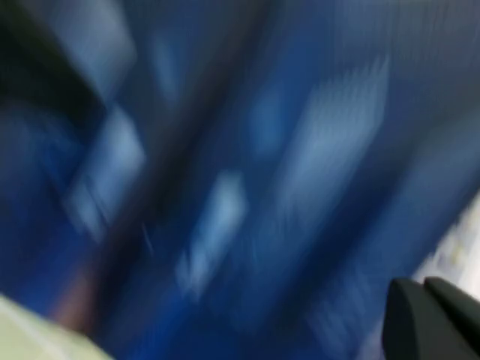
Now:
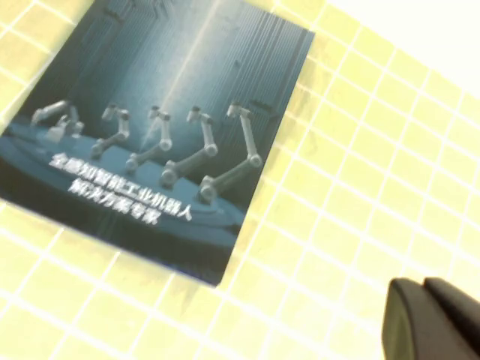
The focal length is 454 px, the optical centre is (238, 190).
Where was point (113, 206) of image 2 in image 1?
out of view
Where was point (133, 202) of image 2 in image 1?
out of view
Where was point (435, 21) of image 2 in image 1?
out of view
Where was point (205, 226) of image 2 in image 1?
out of view
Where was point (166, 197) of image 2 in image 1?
out of view
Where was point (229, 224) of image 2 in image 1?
out of view
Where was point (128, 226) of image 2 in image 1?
out of view
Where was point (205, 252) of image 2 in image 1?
out of view
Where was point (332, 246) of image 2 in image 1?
out of view
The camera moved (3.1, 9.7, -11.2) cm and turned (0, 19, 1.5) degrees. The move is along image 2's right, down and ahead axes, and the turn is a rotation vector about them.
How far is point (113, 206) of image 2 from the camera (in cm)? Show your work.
In image 1: out of view, so can't triangulate
Depth ≈ 38.2 cm
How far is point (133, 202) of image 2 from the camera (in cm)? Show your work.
In image 1: out of view, so can't triangulate
Depth ≈ 38.7 cm
